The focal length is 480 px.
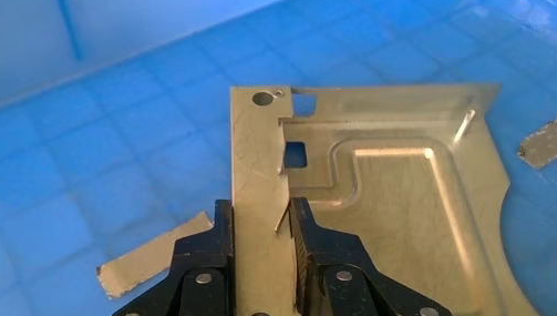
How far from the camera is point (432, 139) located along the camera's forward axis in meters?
0.272

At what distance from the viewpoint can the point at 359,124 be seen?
0.267 meters

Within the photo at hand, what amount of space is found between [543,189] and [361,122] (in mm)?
106

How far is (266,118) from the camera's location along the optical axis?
0.644 ft

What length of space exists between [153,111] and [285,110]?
12.1cm

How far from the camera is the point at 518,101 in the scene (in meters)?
0.322

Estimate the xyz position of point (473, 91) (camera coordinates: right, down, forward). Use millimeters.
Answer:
(100, -34, 264)

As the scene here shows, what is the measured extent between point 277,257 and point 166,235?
0.314 feet

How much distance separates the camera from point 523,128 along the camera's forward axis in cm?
30.7

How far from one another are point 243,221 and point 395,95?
0.130 meters

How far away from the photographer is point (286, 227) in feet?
0.532

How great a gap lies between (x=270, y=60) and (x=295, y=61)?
16mm

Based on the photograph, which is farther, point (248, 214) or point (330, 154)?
point (330, 154)

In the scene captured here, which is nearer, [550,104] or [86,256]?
[86,256]

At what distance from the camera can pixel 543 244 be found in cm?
25.2

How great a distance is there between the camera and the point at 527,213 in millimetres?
264

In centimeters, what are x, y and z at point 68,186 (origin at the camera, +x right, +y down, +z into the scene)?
(-11.4, 1.5, 25.0)

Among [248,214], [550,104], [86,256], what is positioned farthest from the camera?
[550,104]

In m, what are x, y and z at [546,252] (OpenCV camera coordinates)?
(0.132, 0.047, 0.249)

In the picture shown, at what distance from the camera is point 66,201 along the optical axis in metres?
0.243

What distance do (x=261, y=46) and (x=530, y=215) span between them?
195 mm

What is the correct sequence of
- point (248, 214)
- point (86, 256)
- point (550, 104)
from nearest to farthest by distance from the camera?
point (248, 214) → point (86, 256) → point (550, 104)
